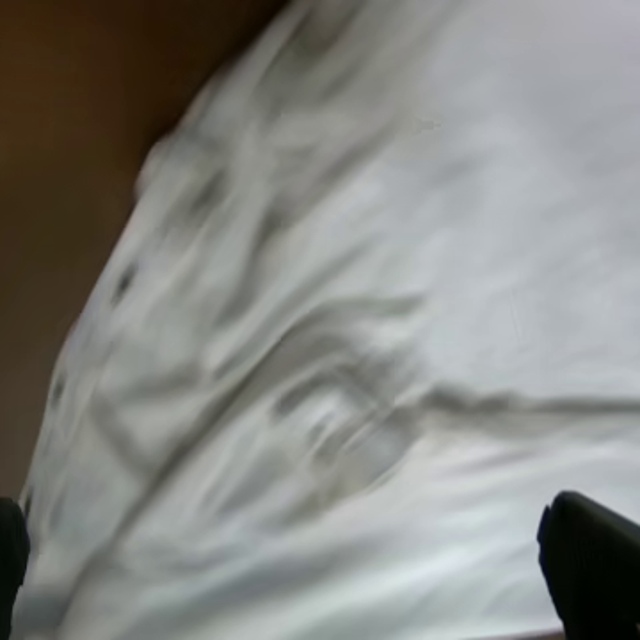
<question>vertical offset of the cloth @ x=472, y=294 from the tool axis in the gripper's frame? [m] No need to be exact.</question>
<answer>For the arm to point straight at the cloth @ x=472, y=294, its up/down shift in the tool frame is 0.05 m down.</answer>
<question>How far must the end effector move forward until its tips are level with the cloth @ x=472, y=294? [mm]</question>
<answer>In the pointing direction, the distance still to close between the jaws and the cloth @ x=472, y=294 is 203 mm.</answer>
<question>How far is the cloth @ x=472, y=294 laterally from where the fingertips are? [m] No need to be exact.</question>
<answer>Measured left/right from the fingertips, the cloth @ x=472, y=294 sits 0.10 m right.</answer>
